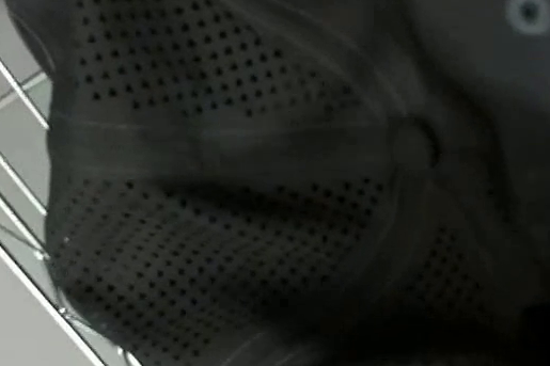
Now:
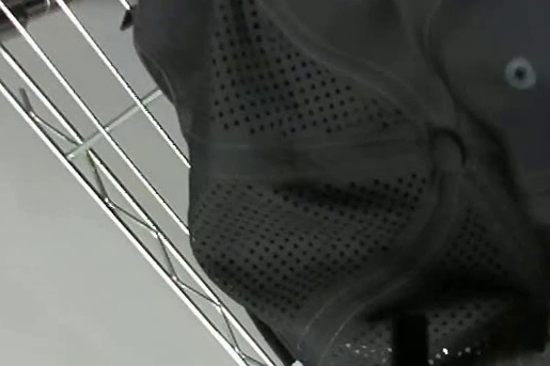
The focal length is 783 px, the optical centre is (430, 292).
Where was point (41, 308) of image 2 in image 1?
out of view
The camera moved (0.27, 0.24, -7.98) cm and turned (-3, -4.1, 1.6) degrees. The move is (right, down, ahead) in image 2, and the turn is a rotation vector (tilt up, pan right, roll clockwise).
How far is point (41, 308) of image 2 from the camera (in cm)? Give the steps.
Same point in image 1: out of view, so can't triangulate
Depth by eye: about 73.7 cm
